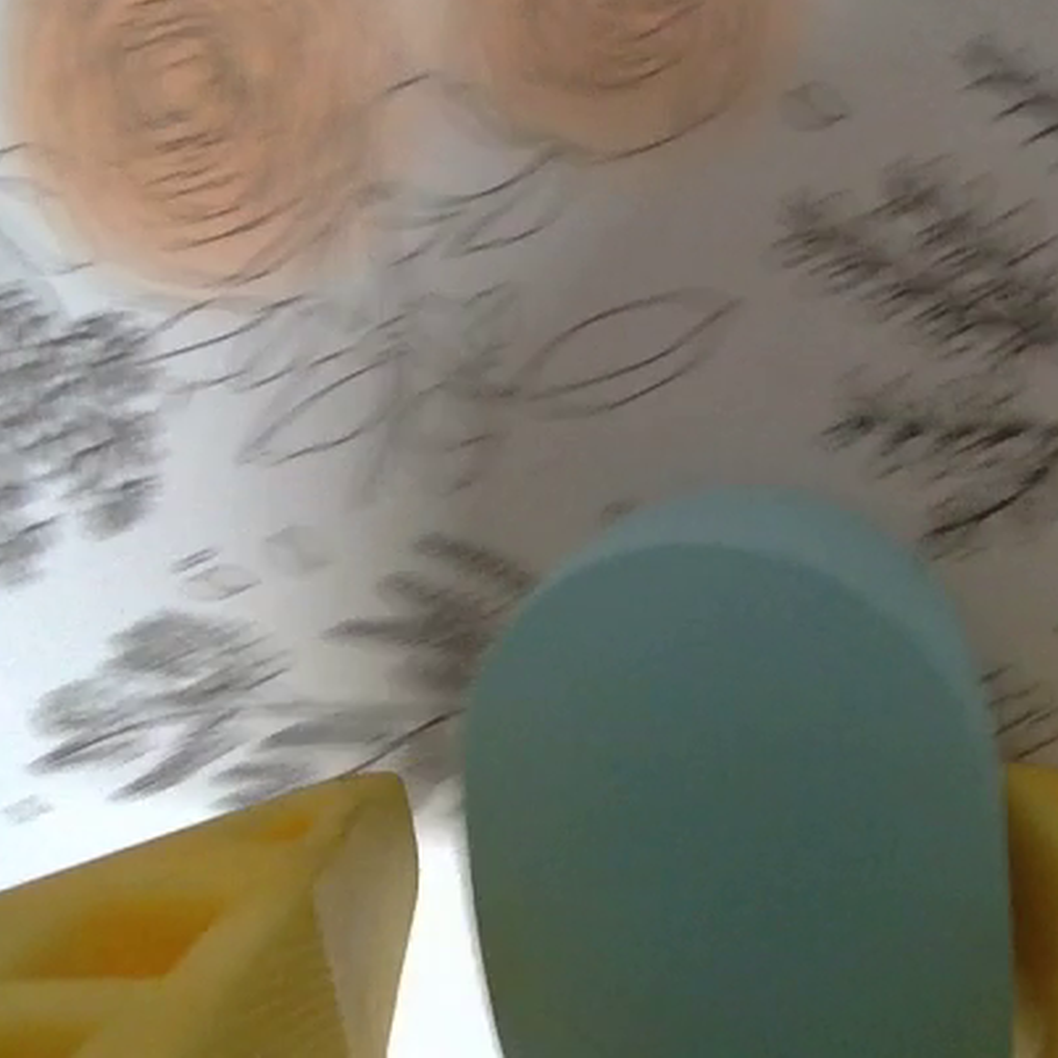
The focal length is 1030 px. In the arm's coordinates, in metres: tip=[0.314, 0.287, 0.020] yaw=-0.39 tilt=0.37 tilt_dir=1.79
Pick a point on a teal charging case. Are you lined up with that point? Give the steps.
Teal charging case: at (738, 809)
Spot straight below the gripper: (691, 817)
Gap right in the image ≈ 0.008 m
Gap up in the image ≈ 0.011 m
Image right, in the arm's axes = (cos(yaw), sin(yaw)) = (cos(-0.39), sin(-0.39)) = (0.925, -0.380)
Image up, in the arm's axes = (-sin(yaw), cos(yaw)) = (0.380, 0.925)
Move = gap right × image right + gap up × image up = 0.008 × (0.925, -0.380) + 0.011 × (0.380, 0.925) = (0.012, 0.007) m
Goal = tip + move = (0.314, 0.287) + (0.012, 0.007) = (0.326, 0.294) m
Distance to move = √(0.012² + 0.007²) = 0.014 m
Lined up (within 0.02 m)? 0.014 < 0.02, so yes
